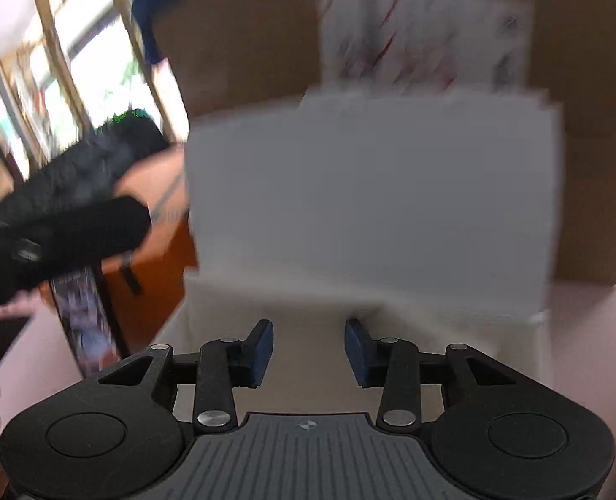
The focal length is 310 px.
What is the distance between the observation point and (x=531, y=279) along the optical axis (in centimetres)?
11.7

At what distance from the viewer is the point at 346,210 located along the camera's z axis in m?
0.148

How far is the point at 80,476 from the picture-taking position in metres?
0.031

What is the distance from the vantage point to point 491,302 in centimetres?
13.0

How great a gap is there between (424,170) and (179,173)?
32.1 cm

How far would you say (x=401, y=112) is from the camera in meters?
0.121

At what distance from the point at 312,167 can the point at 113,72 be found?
10.868 ft

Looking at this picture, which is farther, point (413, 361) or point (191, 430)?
point (413, 361)

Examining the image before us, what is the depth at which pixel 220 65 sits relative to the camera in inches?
8.08

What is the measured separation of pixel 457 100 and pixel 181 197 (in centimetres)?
27.0

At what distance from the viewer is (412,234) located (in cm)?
13.8

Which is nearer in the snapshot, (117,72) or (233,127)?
(233,127)

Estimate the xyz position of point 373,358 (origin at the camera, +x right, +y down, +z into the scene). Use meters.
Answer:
(0.020, 0.033, 0.090)

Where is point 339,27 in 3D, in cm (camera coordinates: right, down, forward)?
(2.0, -13.8, 15.9)

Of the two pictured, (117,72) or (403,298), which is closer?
(403,298)

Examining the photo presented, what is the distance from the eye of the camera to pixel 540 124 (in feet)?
0.311

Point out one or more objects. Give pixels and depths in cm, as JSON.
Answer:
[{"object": "white box", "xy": [374, 197], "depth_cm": 14.0}]
